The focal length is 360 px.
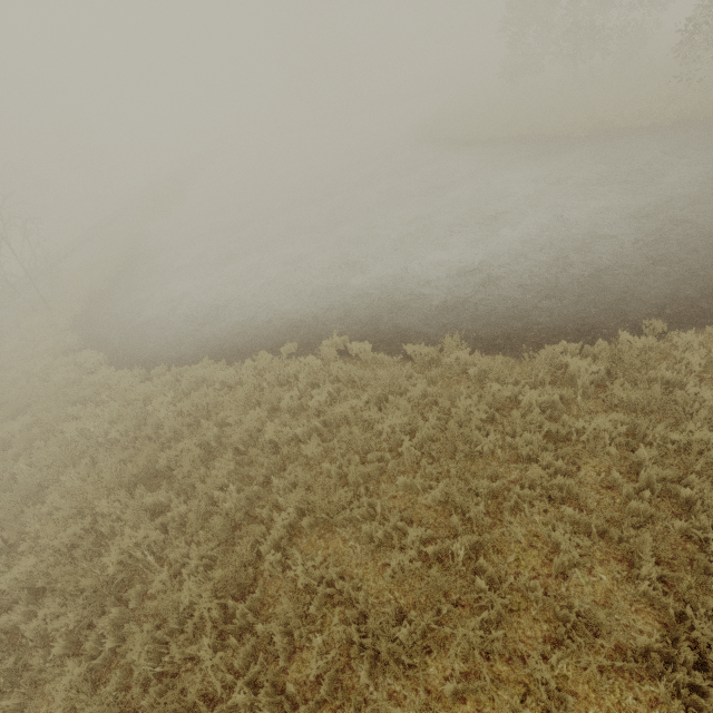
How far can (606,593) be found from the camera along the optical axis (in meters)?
3.92

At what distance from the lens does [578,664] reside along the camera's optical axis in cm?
344

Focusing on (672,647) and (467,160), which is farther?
(467,160)

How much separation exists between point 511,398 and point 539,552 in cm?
242

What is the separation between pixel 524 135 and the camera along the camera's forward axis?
19.1 m

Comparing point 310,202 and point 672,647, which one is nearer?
point 672,647

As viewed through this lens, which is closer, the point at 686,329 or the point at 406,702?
the point at 406,702

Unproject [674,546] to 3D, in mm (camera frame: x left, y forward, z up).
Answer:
(-3342, 3746, -1996)

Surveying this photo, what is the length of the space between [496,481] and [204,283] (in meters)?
13.8

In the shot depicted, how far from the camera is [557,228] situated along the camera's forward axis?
10594mm

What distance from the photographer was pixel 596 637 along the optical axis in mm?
3678

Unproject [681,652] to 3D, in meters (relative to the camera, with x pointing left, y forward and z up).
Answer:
(-3.01, 3.30, -2.74)

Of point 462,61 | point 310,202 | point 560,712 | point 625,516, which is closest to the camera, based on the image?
point 560,712

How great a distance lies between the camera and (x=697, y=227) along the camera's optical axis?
8.71 meters

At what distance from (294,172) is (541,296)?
27439 millimetres

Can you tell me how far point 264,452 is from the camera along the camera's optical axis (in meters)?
6.39

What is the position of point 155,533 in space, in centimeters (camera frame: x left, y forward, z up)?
(318, 564, -280)

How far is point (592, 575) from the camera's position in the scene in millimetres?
4074

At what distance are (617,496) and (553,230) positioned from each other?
28.1ft

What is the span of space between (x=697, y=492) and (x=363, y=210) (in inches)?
624

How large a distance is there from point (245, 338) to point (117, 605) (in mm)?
6712

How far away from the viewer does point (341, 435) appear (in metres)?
6.40

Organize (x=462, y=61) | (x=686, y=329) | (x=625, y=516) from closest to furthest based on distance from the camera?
(x=625, y=516) < (x=686, y=329) < (x=462, y=61)
